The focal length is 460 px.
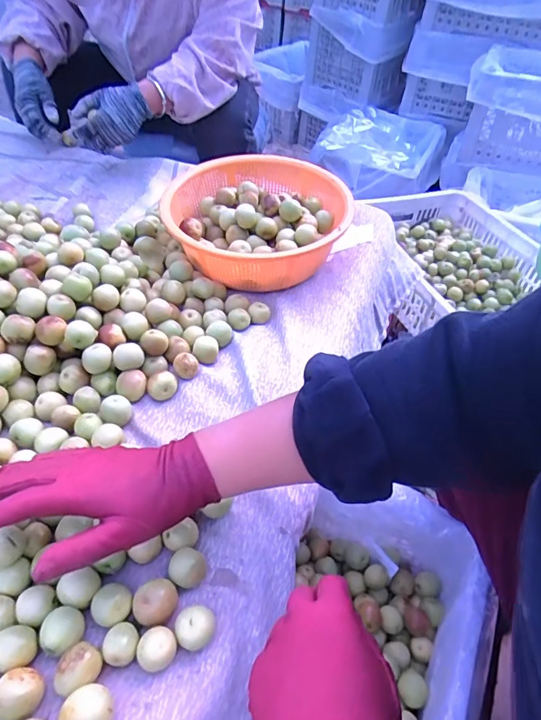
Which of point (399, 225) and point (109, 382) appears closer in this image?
point (109, 382)

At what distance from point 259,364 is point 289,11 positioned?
212.4cm

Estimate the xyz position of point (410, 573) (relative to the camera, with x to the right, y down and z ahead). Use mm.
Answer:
(183, 279, 603)

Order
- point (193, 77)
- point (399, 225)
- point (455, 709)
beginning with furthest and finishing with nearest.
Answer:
point (399, 225) → point (193, 77) → point (455, 709)

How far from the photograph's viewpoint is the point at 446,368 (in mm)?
304

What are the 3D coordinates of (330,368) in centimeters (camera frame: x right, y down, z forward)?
(4.3, 0.6, 32.8)

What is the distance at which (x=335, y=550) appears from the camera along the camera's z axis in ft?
2.078

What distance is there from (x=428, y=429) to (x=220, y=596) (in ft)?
0.699

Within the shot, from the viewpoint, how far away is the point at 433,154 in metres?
1.689

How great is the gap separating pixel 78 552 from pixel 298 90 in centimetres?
178.4

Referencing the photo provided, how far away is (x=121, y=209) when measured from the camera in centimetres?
79.6

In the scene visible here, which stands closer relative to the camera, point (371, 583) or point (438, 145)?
point (371, 583)

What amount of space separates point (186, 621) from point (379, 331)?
0.491 meters

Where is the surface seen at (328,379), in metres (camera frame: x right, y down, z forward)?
(0.040, 0.013, 0.319)

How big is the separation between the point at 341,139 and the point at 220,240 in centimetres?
89.9

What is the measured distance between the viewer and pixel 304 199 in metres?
0.722

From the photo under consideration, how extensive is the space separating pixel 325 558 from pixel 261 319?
32.8 centimetres

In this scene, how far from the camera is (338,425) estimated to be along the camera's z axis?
1.030 ft

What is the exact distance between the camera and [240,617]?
0.363m

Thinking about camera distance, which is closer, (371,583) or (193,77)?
(371,583)

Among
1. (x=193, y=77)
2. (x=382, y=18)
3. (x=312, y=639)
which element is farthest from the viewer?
(x=382, y=18)

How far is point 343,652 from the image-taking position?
0.261 metres

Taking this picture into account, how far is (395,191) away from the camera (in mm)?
1439
